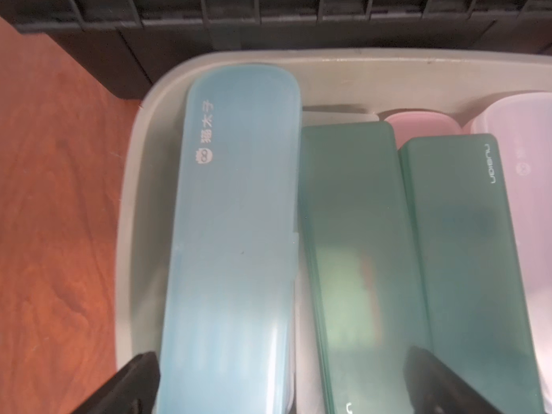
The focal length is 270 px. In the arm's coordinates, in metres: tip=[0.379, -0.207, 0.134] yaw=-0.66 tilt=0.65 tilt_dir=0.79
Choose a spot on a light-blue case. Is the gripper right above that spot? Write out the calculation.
Light-blue case: pixel (222, 393)
Spot straight below the gripper: (275, 322)
Gap right in the picture ≈ -0.028 m
Gap up in the picture ≈ -0.032 m
Picture right, in the arm's axes = (cos(yaw), sin(yaw)) = (cos(-0.66), sin(-0.66)) = (0.790, -0.613)
Picture up, in the arm's axes = (-sin(yaw), cos(yaw)) = (0.613, 0.790)
Move = gap right × picture right + gap up × picture up = -0.028 × (0.790, -0.613) + (-0.032) × (0.613, 0.790) = (-0.042, -0.008) m
New position = tip + move = (0.379, -0.207) + (-0.042, -0.008) = (0.337, -0.215) m
Length of the move = √((-0.042)² + (-0.008)²) = 0.043 m
Lined up (within 0.02 m)? 0.043 ≥ 0.02, so no
